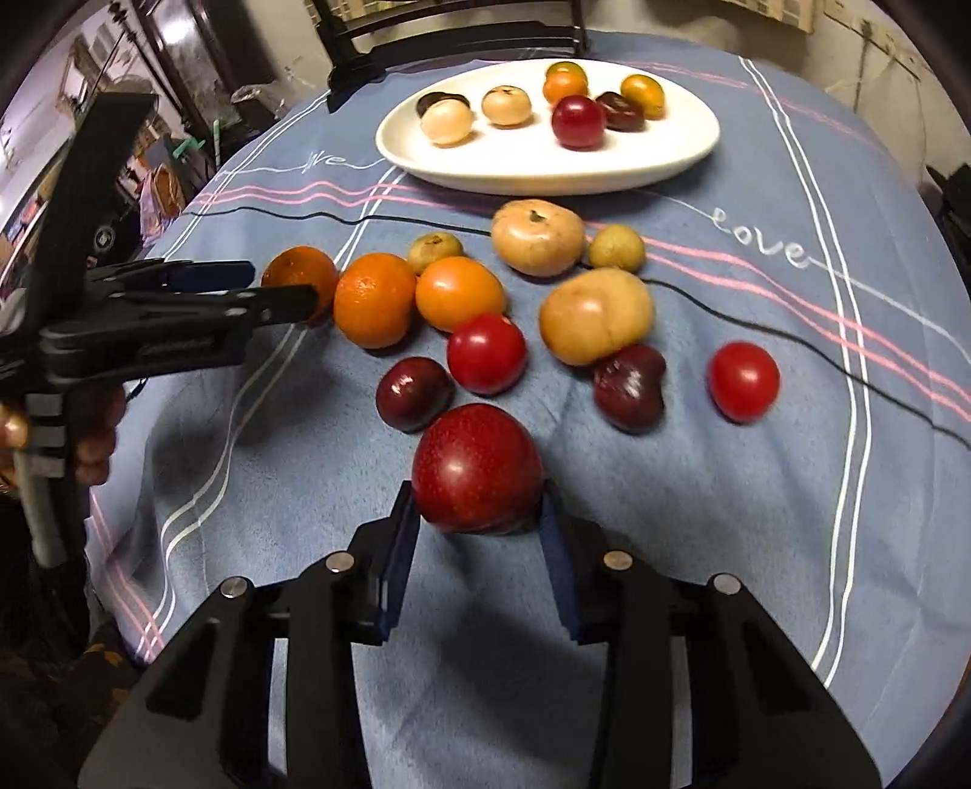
Operator: In a coordinate system for this image where y increases upward, would the orange at (x=375, y=289) get a higher y value than the red apple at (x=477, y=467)?
Robot: yes
Operator: If the red apple is ranked as more distant from the camera than the orange at (x=375, y=289), is that ranking correct or wrong?
Robot: wrong
Operator: In a re-render with exponential distance fog, which would show weaker contrast, the red apple or the orange at (x=375, y=289)?
Robot: the orange
Operator: If your eyes travel up the frame, which of the red apple or the orange at (x=375, y=289) is the final one they meet?
Robot: the orange
